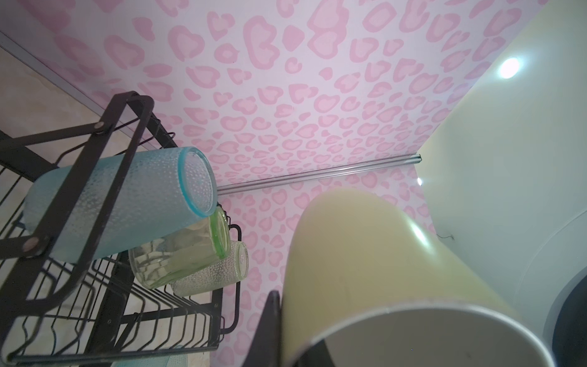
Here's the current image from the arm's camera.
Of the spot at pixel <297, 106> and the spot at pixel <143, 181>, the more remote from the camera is the spot at pixel <297, 106>.
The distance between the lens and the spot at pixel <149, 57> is 38 cm.
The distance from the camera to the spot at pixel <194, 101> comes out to 49 cm.
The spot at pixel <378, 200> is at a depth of 10 cm.
